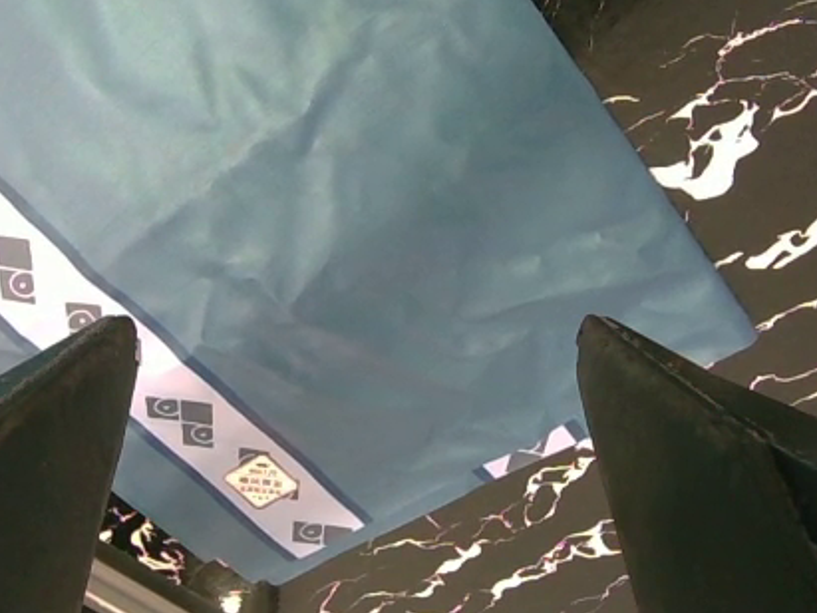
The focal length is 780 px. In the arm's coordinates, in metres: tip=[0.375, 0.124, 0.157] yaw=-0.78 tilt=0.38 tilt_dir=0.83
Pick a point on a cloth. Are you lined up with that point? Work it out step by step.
Cloth: at (140, 32)
Where the gripper would land: (363, 90)
Gap right in the picture ≈ -0.078 m
Gap up in the picture ≈ 0.022 m
Picture right, in the arm's axes = (cos(yaw), sin(yaw)) = (cos(-0.78), sin(-0.78)) = (0.711, -0.703)
Picture up, in the arm's axes = (-sin(yaw), cos(yaw)) = (0.703, 0.711)
Move = gap right × picture right + gap up × picture up = -0.078 × (0.711, -0.703) + 0.022 × (0.703, 0.711) = (-0.040, 0.070) m
New position = tip + move = (0.375, 0.124) + (-0.040, 0.070) = (0.335, 0.194) m
Distance to move = √((-0.040)² + 0.070²) = 0.081 m
Lined up (within 0.02 m)? 0.081 ≥ 0.02, so no
